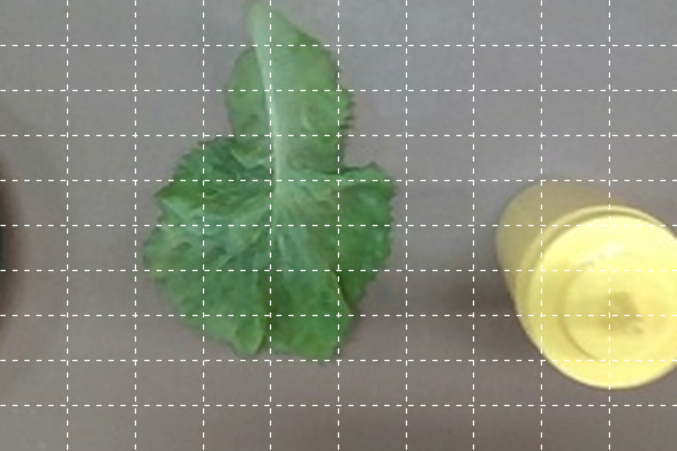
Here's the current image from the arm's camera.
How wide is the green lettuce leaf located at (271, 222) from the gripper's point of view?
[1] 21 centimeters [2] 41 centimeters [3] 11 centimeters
[3]
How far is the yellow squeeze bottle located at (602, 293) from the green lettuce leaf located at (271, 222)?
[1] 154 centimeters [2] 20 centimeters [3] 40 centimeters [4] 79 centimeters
[2]
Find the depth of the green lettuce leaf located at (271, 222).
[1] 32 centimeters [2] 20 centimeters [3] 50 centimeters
[3]
